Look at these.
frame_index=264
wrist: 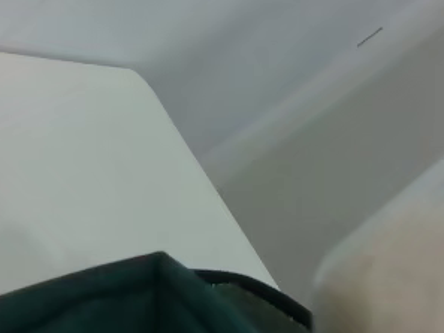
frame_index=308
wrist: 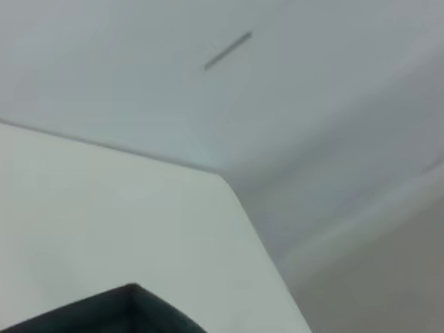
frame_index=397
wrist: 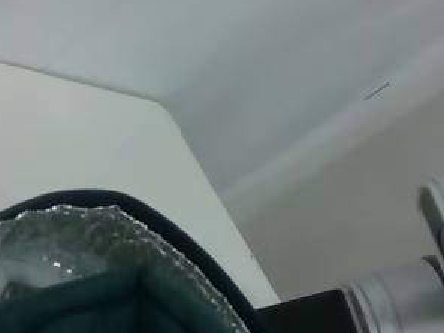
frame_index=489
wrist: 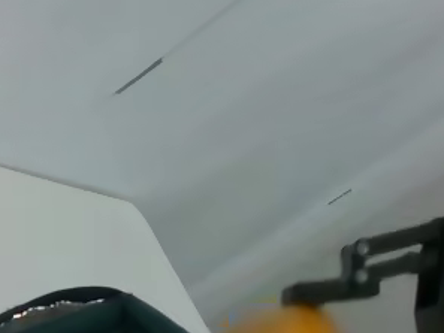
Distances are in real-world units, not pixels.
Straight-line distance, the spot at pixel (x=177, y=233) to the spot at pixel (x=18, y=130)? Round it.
roughly 45 centimetres
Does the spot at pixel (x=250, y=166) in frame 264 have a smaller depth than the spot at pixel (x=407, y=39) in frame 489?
nope
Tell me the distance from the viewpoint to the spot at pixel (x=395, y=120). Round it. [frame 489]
roughly 112 centimetres
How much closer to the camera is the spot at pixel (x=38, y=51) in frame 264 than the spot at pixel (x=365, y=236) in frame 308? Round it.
84 centimetres
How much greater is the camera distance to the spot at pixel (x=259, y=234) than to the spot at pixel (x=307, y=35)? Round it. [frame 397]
roughly 70 centimetres
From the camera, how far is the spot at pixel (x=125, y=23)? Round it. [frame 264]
roughly 73 centimetres
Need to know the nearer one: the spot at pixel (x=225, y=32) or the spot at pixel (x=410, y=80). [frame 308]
the spot at pixel (x=225, y=32)
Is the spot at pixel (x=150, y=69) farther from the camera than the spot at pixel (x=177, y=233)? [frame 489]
nope
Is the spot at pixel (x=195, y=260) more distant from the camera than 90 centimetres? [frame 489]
yep
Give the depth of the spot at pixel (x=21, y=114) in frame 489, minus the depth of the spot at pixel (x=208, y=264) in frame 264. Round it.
-11 centimetres
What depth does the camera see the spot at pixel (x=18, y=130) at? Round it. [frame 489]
roughly 65 centimetres
